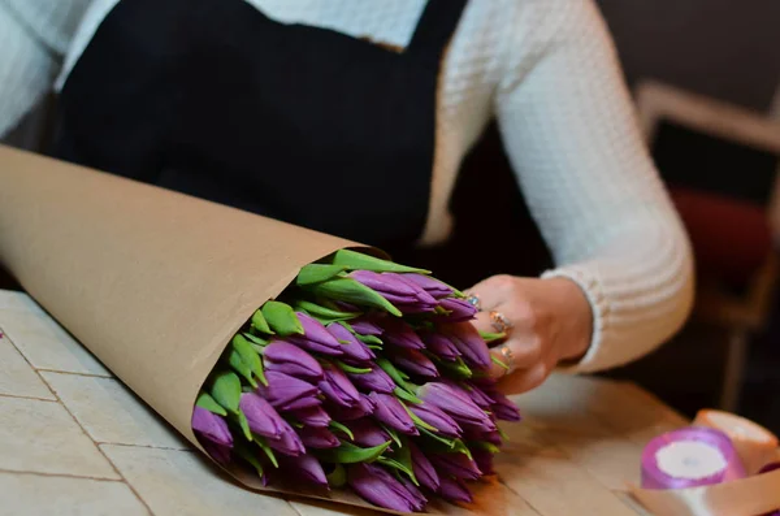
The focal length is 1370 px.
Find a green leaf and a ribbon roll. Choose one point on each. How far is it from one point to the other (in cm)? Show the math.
Green leaf: at (371, 263), depth: about 105.4 cm
Ribbon roll: at (690, 459), depth: about 129.4 cm
Offset across the image: about 35.1 cm
Depth offset = 129.4 - 105.4 = 24.0 cm
Total distance = sqrt(offset across the image^2 + depth offset^2) = sqrt(35.1^2 + 24.0^2) = 42.5 cm
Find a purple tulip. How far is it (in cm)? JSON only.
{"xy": [397, 291], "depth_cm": 102.8}
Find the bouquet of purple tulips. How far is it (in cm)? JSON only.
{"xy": [359, 387], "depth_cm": 103.2}
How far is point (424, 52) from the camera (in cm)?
149.7
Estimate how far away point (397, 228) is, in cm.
153.7
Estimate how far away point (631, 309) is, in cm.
143.5
